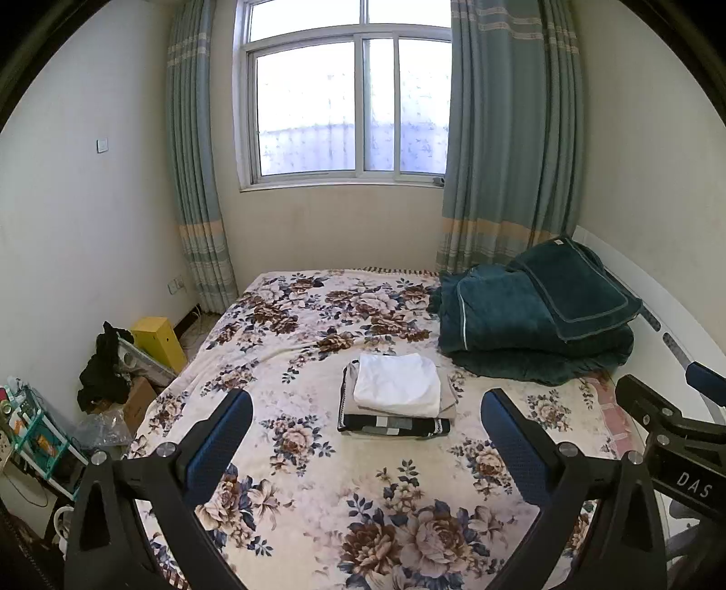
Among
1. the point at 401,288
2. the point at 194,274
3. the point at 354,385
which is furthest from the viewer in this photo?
the point at 194,274

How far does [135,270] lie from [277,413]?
1522 millimetres

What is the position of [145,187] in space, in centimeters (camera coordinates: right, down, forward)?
(-151.5, -84.3, 135.6)

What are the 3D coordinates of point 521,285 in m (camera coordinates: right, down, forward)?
(0.638, -0.091, 0.996)

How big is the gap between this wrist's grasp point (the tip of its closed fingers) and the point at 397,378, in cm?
60.9

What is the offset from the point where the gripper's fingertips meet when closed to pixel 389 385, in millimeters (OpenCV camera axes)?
(68, 164, 561)

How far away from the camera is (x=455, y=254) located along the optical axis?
5.267 feet

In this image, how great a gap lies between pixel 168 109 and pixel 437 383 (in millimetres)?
2260

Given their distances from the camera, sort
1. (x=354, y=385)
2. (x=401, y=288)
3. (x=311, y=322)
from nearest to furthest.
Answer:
(x=354, y=385) → (x=311, y=322) → (x=401, y=288)

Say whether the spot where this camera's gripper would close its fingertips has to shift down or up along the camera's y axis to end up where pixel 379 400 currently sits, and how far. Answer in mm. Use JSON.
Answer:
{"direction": "down", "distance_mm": 192}

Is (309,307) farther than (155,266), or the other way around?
(155,266)

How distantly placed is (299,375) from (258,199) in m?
1.338

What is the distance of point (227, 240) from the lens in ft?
6.288

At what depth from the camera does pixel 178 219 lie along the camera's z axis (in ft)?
5.550

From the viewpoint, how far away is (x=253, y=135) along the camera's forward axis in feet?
5.218

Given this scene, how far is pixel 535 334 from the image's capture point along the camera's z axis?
81.8 cm

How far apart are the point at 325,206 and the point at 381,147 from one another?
54.0cm

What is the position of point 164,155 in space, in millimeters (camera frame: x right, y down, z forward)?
(-1470, -1123, 1425)

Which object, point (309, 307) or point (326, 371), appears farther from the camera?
point (309, 307)

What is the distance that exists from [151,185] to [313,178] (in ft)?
3.965

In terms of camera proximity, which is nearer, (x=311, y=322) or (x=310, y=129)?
(x=311, y=322)

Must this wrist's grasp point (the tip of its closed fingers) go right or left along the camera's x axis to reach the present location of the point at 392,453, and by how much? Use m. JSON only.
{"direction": "right", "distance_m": 0.082}

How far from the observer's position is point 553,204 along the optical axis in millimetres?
1327

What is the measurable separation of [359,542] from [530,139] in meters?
1.927

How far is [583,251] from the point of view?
1031 millimetres

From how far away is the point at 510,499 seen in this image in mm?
548

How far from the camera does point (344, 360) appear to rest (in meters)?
1.030
